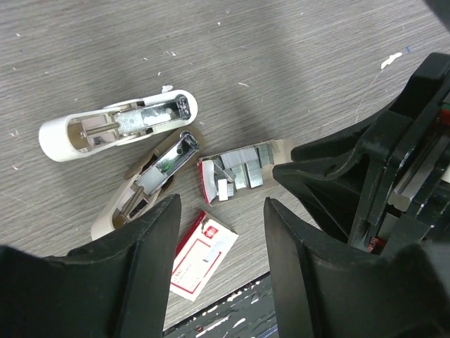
To be in line with the small slide-out tray near <239, 172>, the fingertips should slide 1.4 cm right.
In the gripper's forward direction, the gap from the tips to the small slide-out tray near <239, 172> measures 6.6 cm.
